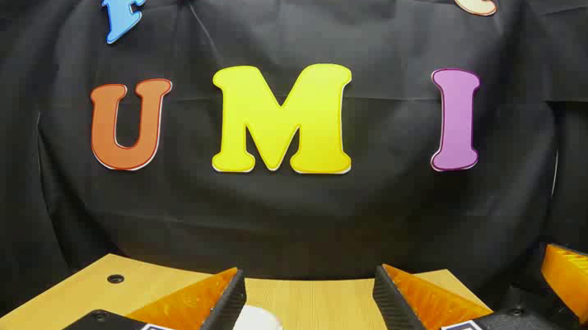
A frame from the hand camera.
the surface at (458, 211) depth (centimetres): 62.4
the bench at (332, 313) depth (centimetres): 51.9
the surface at (255, 170) depth (centimetres): 64.6
the surface at (97, 68) depth (centimetres): 65.9
